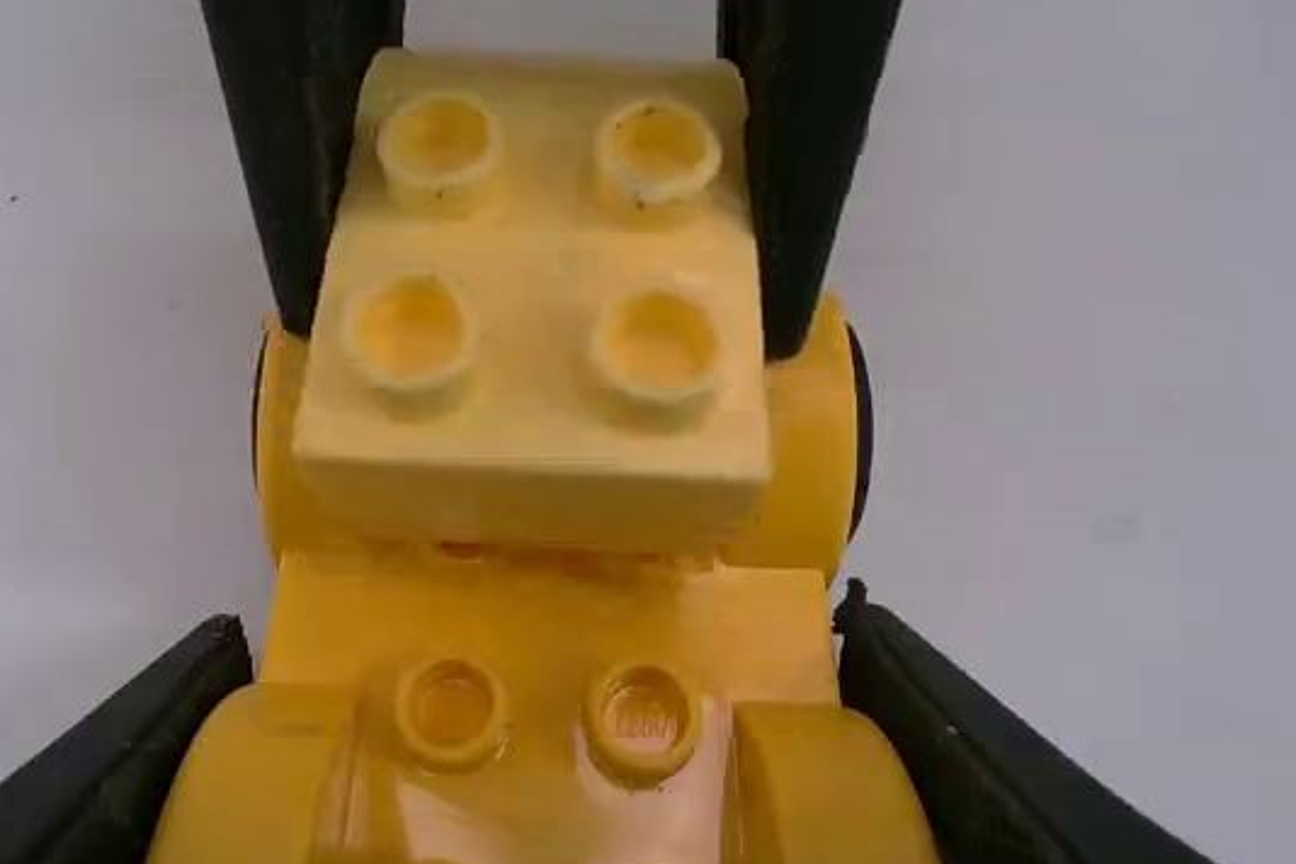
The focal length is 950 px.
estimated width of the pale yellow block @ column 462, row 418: 3.3 centimetres.
